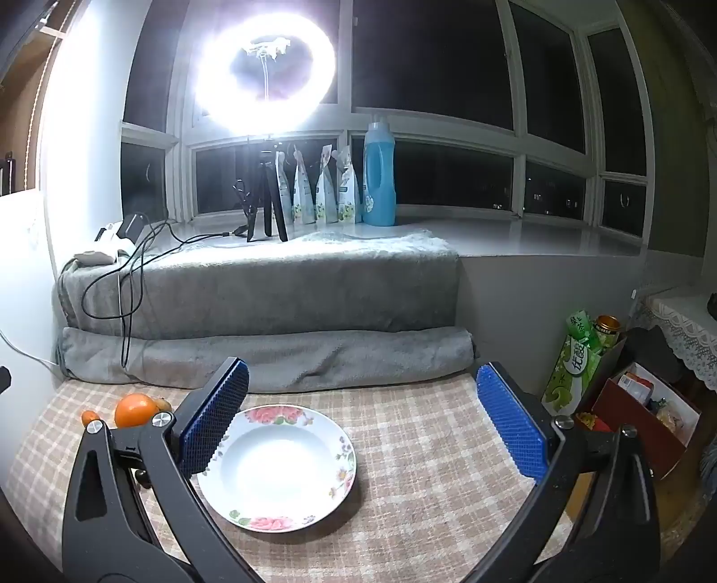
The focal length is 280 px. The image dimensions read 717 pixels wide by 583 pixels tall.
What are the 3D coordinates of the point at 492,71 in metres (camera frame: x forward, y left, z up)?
(0.977, -0.674, 1.080)

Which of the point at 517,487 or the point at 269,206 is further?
the point at 269,206

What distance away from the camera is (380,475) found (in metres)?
0.257

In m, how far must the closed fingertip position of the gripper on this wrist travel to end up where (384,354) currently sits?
0.287

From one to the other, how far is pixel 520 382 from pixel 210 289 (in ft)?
2.241

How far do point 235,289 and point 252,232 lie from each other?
18.0cm

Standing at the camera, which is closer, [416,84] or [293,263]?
[293,263]

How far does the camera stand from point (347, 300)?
41.7 cm

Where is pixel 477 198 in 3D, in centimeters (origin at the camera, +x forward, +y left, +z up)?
(120.7, -56.3, 40.9)

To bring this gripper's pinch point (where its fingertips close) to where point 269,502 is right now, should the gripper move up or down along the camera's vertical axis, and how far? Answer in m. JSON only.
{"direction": "down", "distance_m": 0.191}

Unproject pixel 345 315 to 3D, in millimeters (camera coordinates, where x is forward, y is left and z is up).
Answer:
(426, 23, -50)

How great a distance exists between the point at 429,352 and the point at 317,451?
0.739 ft

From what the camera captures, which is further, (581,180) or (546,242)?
(581,180)

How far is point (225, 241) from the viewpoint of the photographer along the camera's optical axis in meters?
0.526

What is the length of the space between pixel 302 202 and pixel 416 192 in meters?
0.612

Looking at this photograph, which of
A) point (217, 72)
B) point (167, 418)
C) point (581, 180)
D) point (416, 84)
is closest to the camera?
point (167, 418)

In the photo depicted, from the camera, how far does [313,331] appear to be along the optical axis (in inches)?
16.84

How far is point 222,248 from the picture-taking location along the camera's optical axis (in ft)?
1.416

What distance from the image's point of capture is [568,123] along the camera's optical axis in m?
1.082

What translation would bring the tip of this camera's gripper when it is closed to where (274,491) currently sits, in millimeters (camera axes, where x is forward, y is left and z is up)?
(95, 94, -187)

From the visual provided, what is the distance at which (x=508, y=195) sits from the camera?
1.222 m

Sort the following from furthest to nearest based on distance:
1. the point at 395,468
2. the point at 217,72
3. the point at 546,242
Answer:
the point at 546,242, the point at 217,72, the point at 395,468

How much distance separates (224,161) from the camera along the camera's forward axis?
3.290 feet

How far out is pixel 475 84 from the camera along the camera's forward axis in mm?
1000

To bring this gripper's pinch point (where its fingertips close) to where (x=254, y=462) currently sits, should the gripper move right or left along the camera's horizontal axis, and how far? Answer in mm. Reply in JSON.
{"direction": "left", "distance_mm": 126}

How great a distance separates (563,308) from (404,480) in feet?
1.679

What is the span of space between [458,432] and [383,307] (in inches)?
8.61
